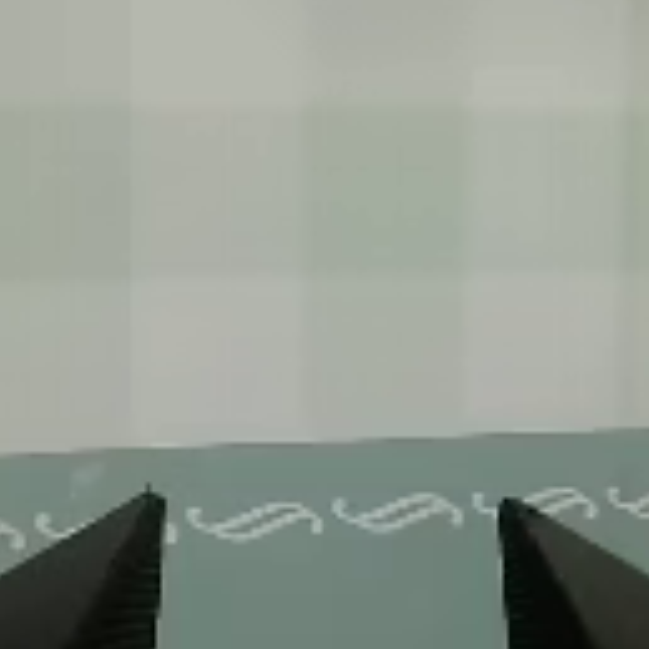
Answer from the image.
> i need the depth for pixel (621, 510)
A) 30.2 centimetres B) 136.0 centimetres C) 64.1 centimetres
A) 30.2 centimetres
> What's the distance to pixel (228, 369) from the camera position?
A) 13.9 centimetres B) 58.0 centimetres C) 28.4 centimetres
C) 28.4 centimetres
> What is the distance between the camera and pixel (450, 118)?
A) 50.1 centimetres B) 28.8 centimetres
B) 28.8 centimetres
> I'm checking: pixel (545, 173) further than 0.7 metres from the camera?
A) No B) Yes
A) No
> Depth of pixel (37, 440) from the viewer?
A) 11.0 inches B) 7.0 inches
A) 11.0 inches
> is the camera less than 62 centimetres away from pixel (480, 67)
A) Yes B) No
A) Yes
